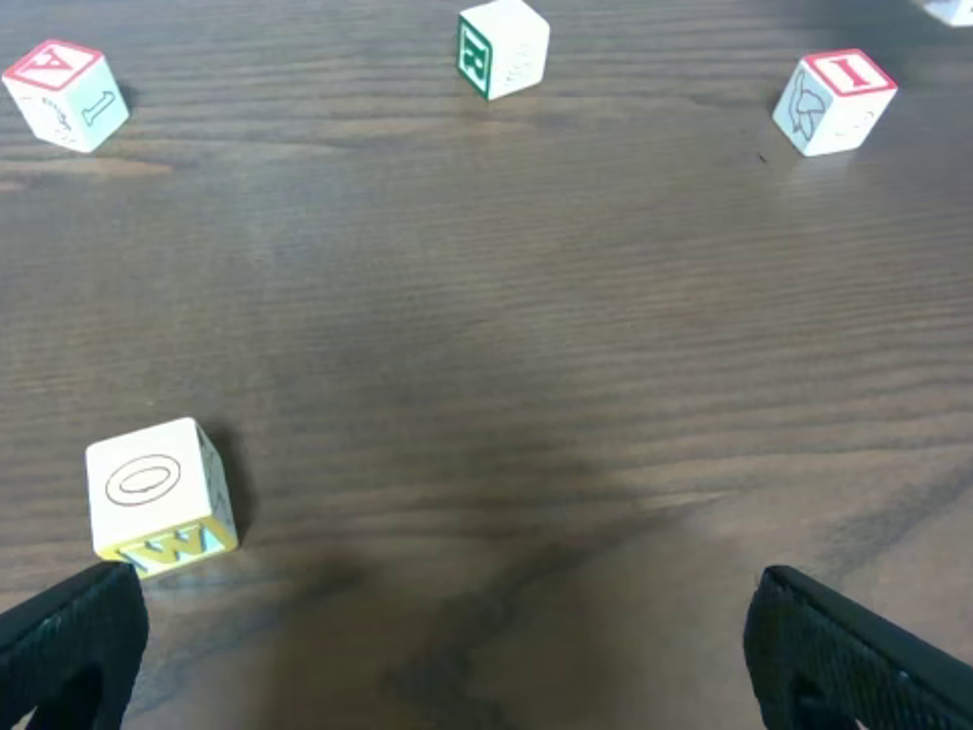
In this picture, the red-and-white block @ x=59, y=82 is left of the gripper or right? left
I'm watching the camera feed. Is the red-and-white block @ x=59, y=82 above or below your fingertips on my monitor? above
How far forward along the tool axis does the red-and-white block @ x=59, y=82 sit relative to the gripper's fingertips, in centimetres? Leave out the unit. 21.4
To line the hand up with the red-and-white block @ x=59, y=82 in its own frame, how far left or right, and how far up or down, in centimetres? left 15.3 and up 6.0
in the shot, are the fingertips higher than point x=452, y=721 yes
